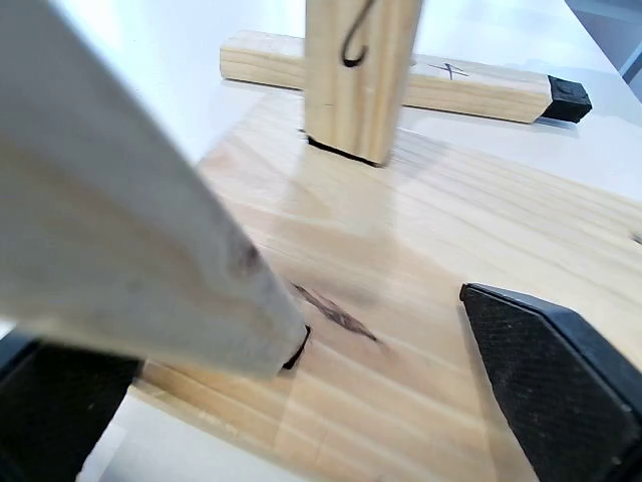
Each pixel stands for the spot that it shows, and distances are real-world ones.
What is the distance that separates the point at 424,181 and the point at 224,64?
0.549ft

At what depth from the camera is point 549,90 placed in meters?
0.200

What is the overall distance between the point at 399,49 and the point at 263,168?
0.245ft

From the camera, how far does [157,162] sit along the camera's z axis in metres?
0.046

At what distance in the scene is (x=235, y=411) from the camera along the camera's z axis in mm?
90

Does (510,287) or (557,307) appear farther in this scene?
(510,287)

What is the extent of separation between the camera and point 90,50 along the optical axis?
0.039 metres

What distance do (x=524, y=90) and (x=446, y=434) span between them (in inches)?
8.68

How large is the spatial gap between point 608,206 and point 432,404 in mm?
133

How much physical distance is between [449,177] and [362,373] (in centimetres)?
10.5

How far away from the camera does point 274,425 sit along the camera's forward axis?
0.273ft

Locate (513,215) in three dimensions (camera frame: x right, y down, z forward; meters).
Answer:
(0.083, -0.021, 0.133)

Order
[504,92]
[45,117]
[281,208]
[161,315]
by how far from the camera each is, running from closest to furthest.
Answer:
[45,117] < [161,315] < [281,208] < [504,92]

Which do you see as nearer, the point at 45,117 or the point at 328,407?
the point at 45,117

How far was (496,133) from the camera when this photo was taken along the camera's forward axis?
0.651 ft

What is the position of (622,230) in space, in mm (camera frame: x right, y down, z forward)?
(130, -14, 131)

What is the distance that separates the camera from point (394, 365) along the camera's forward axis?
91 mm

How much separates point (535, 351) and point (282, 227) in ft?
0.292

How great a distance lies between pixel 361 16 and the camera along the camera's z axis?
4.67 inches

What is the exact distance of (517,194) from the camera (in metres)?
0.140

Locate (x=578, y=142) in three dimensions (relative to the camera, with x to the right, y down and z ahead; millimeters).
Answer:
(169, -79, 199)

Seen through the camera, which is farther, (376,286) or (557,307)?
(376,286)

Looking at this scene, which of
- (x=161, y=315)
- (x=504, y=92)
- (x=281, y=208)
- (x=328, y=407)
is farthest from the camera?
(x=504, y=92)
